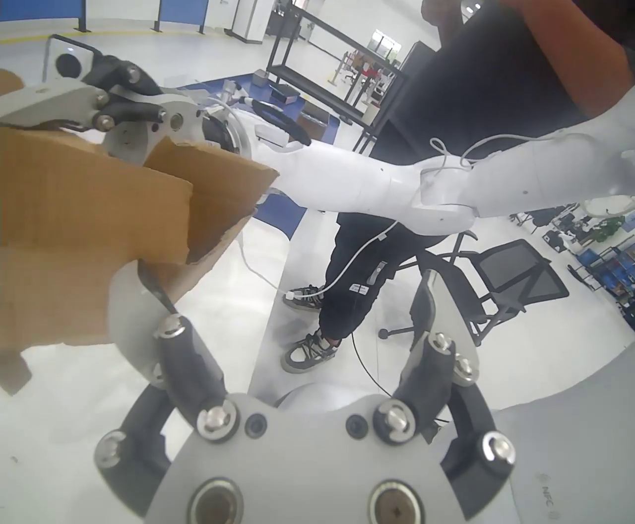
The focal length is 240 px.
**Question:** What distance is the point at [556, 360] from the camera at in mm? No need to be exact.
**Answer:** 2290 millimetres from the camera.

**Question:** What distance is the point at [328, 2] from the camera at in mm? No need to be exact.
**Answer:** 4839 millimetres from the camera.

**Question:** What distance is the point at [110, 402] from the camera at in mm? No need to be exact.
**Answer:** 265 millimetres from the camera.

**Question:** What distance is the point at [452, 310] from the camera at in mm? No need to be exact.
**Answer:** 101 millimetres from the camera.

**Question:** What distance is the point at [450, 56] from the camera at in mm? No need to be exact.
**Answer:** 465 millimetres from the camera.

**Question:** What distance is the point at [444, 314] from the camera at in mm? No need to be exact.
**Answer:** 99 millimetres from the camera.

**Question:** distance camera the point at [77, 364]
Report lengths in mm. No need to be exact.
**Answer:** About 272 millimetres.

